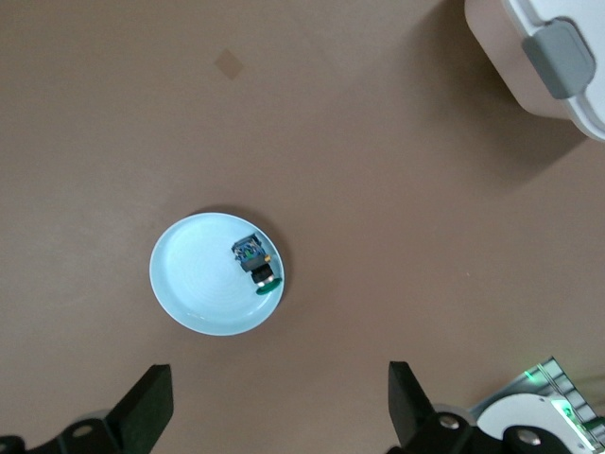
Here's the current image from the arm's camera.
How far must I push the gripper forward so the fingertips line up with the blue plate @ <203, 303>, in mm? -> ~363 mm.
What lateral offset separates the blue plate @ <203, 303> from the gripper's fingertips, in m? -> 0.138 m to the left.
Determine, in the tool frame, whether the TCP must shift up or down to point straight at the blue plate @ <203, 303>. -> Down.
